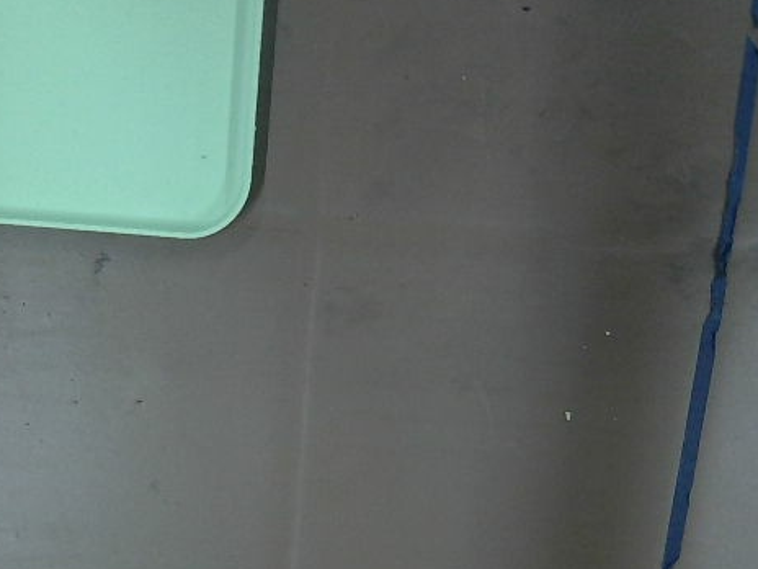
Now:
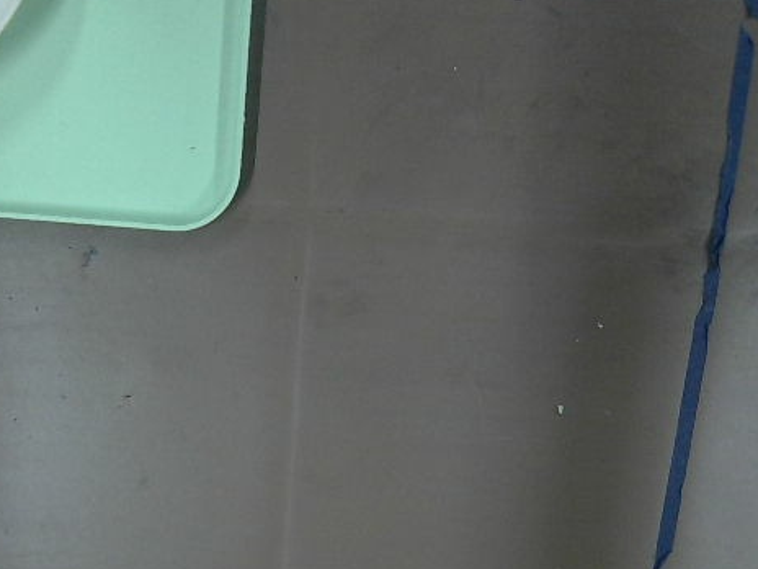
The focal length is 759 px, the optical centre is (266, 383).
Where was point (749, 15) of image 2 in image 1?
[755, 25]
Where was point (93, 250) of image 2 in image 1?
[106, 257]
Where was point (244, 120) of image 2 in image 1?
[255, 128]
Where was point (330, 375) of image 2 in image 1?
[339, 381]
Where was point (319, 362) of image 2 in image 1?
[328, 368]
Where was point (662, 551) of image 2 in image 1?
[670, 557]
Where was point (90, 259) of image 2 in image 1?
[102, 265]
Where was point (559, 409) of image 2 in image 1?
[567, 416]
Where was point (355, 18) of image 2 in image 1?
[365, 29]
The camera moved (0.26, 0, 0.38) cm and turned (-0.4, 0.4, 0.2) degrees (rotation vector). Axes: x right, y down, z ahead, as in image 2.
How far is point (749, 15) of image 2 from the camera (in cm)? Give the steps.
Same point in image 1: (755, 25)
Lens distortion: small
Corrected for the turn = (755, 25) rotated by (0.4, -0.4, -0.2) degrees = (748, 18)
Parallax in y = 18 - 15 = 3 px, too small to triangulate
Depth by eye ~ 40.3 cm
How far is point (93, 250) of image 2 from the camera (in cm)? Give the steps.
Same point in image 1: (106, 257)
Lens distortion: small
Corrected for the turn = (106, 257) rotated by (0.4, -0.4, -0.2) degrees = (100, 252)
Parallax in x = 100 - 93 = 7 px, too small to triangulate
Depth by eye ~ 42.0 cm
